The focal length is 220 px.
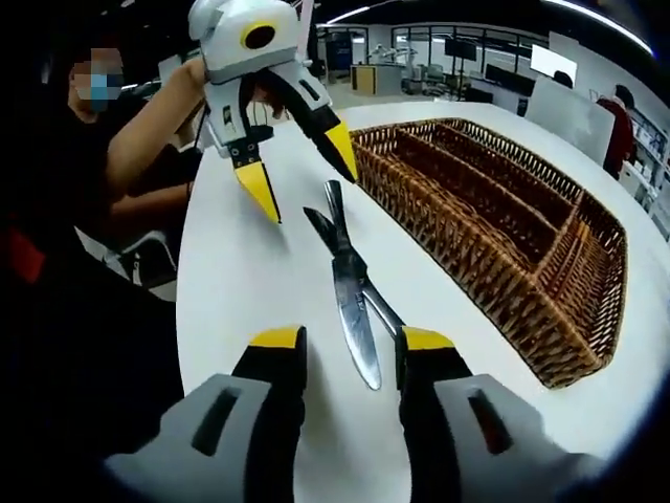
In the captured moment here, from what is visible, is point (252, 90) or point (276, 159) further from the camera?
point (276, 159)

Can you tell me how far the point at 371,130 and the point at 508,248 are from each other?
8.63 inches

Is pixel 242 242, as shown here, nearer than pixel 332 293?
No

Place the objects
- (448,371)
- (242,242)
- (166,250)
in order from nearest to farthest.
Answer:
(448,371)
(242,242)
(166,250)

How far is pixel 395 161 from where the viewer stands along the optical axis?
29.5 centimetres

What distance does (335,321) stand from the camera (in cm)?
14.5

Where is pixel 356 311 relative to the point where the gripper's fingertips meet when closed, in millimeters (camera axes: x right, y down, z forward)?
(-4, -1, 21)

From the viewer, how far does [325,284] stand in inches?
6.61

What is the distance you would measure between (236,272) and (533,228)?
272 mm

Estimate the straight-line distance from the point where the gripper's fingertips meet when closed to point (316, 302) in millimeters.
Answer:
44

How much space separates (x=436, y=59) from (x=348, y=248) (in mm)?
5566

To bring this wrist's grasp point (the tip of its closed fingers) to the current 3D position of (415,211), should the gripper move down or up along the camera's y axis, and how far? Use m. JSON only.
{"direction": "up", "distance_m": 0.075}

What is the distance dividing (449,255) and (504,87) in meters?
4.55

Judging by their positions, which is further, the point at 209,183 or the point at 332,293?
the point at 209,183

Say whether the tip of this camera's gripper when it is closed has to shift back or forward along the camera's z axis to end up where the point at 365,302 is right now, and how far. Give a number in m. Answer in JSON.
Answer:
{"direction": "forward", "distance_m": 0.026}

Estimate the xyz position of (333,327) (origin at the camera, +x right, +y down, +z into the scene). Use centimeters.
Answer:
(-0.9, 6.4, 14.2)

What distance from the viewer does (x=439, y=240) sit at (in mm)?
165

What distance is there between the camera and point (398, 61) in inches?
155.43

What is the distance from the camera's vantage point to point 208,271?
181 millimetres

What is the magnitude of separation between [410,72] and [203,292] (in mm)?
5482

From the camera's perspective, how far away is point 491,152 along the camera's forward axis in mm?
236

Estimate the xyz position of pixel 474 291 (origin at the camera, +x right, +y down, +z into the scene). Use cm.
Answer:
(9.5, 4.3, 14.0)

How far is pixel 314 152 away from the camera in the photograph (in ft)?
1.15

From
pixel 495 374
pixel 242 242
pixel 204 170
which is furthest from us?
pixel 204 170

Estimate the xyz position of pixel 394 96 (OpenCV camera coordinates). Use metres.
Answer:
(0.987, -2.844, 3.904)

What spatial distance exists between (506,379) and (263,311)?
18.4 cm

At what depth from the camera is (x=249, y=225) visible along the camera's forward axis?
0.23m
